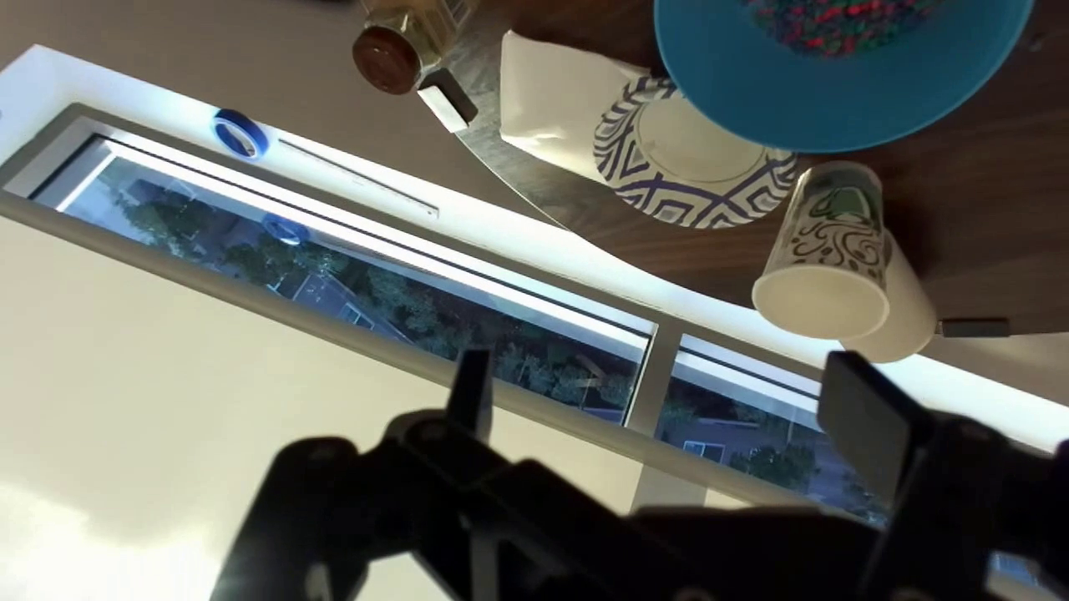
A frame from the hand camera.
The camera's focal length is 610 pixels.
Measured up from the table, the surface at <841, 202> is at 37 mm.
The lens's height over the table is 367 mm.
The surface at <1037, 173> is 0 mm above the table.
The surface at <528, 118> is 18 mm above the table.
